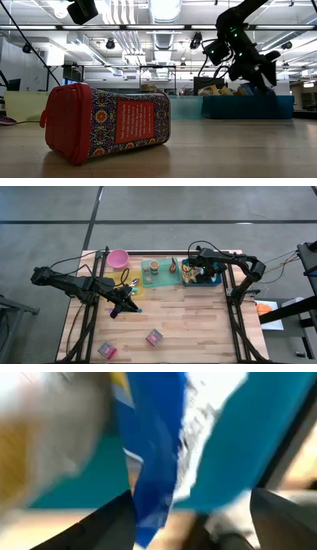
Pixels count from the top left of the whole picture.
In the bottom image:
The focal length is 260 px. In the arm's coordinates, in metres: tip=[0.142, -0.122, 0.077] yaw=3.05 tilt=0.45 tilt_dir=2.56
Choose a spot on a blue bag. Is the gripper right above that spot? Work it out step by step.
Blue bag: at (156, 416)
Where the gripper would land: (143, 426)
Gap right in the image ≈ -0.018 m (as if seen from straight overhead; perspective puts the point's pixel right of the landing spot)
Gap up in the image ≈ 0.043 m
Image right, in the arm's axes = (cos(yaw), sin(yaw)) = (cos(3.05), sin(3.05)) = (-0.996, 0.091)
Image up, in the arm's axes = (-sin(yaw), cos(yaw)) = (-0.091, -0.996)
Move = gap right · image right + gap up · image up = -0.018 · (-0.996, 0.091) + 0.043 · (-0.091, -0.996) = (0.014, -0.044) m
New position = tip + move = (0.142, -0.122) + (0.014, -0.044) = (0.156, -0.166) m
Distance to move = √(0.014² + (-0.044)²) = 0.046 m
Lined up (within 0.02 m)? 0.046 ≥ 0.02, so no
